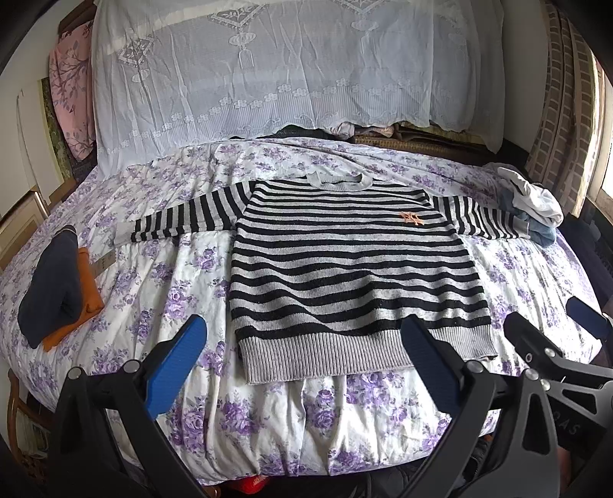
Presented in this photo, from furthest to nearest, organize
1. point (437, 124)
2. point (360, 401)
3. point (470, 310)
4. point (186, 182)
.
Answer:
point (437, 124)
point (186, 182)
point (470, 310)
point (360, 401)

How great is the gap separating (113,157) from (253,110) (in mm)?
643

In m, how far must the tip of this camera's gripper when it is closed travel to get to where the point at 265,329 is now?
0.140

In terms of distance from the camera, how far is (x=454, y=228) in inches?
15.48

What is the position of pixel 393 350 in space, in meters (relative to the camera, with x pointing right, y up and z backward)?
(0.098, -0.108, -0.226)

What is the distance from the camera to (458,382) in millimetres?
56

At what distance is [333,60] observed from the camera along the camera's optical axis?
634mm

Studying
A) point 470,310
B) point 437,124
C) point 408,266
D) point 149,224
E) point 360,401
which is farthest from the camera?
point 437,124

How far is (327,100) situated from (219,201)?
60.2 cm

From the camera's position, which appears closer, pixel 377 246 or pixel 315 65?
pixel 377 246

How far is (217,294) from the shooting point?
0.284m

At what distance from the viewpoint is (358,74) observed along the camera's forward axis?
652 millimetres

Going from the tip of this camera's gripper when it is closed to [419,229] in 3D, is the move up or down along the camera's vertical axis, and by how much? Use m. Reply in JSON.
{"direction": "up", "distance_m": 0.076}

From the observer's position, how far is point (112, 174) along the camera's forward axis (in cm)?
70.1

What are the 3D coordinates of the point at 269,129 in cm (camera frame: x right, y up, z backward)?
(-13.2, 47.6, -82.7)

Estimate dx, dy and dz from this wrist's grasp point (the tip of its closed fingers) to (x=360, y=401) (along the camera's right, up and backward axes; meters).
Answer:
(0.056, -0.113, -0.063)

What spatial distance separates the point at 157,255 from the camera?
1.168 ft

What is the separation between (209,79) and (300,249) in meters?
0.792

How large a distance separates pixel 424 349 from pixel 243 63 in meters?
0.953

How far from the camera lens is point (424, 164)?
0.618m

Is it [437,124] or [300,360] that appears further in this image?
[437,124]

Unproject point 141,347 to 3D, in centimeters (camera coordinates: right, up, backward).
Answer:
(-20.3, -12.1, -22.7)

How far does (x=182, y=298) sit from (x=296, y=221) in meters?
0.234

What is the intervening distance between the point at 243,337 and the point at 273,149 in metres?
0.634

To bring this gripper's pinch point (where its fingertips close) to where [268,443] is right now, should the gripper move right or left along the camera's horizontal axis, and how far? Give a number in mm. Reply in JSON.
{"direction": "left", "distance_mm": 33}

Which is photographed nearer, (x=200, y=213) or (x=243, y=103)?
(x=200, y=213)

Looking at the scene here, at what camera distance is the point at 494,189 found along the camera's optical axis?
1.791 feet
